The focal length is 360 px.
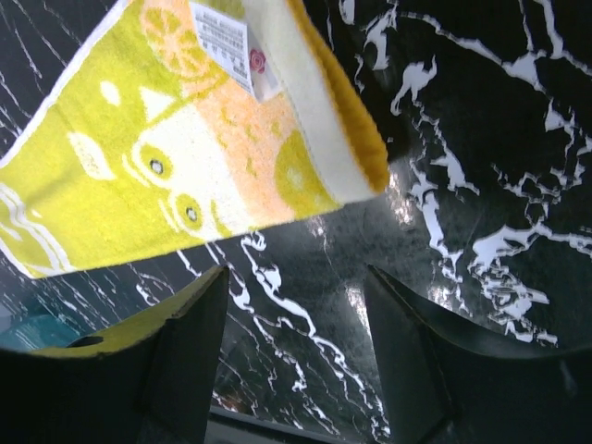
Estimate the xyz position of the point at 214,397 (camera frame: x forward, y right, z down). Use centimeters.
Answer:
(43.6, -10.4, 20.8)

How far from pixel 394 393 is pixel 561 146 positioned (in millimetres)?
99

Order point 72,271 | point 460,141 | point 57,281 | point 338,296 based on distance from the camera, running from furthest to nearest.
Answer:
1. point 57,281
2. point 72,271
3. point 338,296
4. point 460,141

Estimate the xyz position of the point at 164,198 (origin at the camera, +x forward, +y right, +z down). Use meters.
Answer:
(0.233, -0.087, -0.018)

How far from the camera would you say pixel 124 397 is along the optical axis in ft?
0.200

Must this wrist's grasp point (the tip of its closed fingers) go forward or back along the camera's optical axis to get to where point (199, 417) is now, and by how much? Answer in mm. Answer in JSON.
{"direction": "back", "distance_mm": 44}

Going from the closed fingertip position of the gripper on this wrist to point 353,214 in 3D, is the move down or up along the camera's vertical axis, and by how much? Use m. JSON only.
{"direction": "up", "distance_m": 0.025}

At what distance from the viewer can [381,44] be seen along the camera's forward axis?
0.424ft

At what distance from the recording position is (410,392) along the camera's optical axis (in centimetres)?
8.9

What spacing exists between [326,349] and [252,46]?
8.09 inches

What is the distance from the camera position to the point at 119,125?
0.696 feet

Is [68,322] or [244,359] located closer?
[244,359]

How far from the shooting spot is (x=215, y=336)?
0.415ft

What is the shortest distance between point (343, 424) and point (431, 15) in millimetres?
319

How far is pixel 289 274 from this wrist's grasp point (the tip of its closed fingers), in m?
0.081

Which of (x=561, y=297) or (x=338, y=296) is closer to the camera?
(x=561, y=297)

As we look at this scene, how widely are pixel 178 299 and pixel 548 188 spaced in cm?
13.4

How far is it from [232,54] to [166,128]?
79 mm

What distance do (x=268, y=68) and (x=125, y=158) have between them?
0.441 feet

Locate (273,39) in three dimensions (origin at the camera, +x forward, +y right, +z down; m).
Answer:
(0.131, -0.010, -0.068)

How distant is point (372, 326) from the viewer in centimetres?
13.3

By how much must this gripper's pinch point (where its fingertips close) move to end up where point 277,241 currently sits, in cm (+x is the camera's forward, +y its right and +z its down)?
(6.8, -1.2, -1.0)

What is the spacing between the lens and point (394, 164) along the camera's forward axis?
154 millimetres

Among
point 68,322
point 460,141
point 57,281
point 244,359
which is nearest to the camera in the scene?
point 460,141

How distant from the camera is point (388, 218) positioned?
0.563 ft

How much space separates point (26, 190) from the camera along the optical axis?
1.055 feet

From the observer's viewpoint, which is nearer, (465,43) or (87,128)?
(465,43)
